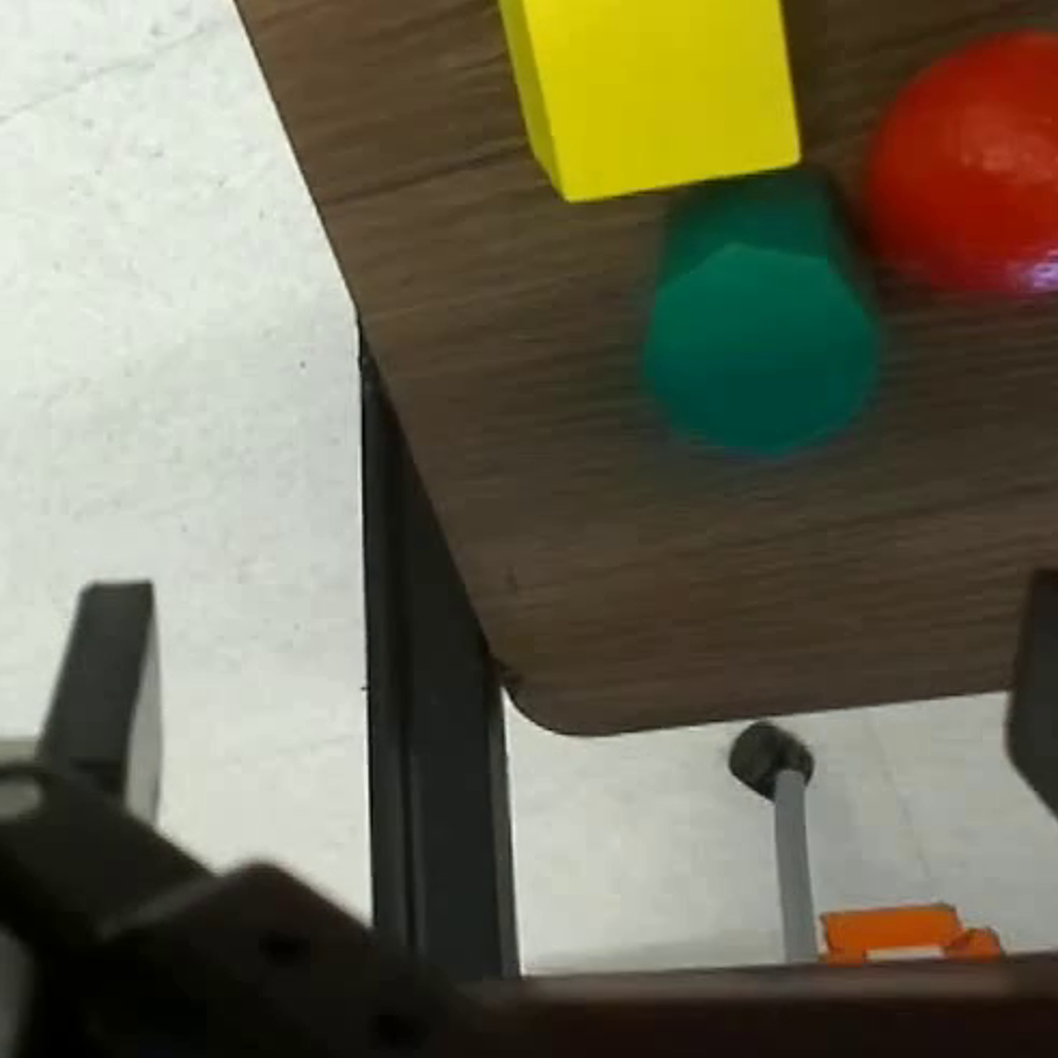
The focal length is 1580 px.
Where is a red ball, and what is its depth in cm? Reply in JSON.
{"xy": [1013, 136], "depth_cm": 24.1}
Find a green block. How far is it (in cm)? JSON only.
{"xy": [766, 337], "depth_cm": 26.1}
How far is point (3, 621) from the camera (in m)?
1.35
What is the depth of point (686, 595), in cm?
34.2
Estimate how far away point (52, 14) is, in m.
1.06
